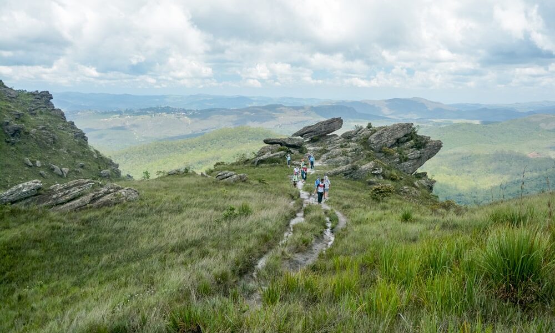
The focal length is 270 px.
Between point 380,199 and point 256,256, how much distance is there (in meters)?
16.3

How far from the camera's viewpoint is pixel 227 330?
3229 millimetres

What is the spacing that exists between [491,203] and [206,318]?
1437cm

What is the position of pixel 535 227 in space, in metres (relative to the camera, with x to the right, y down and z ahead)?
(4.86, 1.14, 5.11)

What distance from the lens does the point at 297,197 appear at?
2364 cm

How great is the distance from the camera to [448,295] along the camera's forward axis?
11.8 ft

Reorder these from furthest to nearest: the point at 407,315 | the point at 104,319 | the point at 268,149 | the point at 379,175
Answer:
the point at 268,149
the point at 379,175
the point at 104,319
the point at 407,315

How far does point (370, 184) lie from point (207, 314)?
3272 cm

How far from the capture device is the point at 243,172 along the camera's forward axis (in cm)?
4050

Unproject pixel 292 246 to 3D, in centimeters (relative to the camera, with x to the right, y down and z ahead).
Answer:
(56, 292, 987)

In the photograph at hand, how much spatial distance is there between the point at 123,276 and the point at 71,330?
379 cm

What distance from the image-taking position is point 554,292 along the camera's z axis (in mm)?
3512

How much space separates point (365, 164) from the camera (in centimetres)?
3894

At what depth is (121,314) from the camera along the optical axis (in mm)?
4195

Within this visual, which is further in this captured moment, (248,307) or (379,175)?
(379,175)

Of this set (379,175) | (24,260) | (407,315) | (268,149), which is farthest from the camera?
(268,149)

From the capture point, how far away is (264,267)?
24.8 ft

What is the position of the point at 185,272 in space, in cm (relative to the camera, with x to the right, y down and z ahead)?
(-222, 255, 655)

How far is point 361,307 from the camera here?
3.46 meters

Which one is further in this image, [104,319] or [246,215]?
[246,215]

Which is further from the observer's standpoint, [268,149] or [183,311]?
[268,149]

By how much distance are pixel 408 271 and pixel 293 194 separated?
19727 millimetres

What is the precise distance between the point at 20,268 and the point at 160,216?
22.6ft
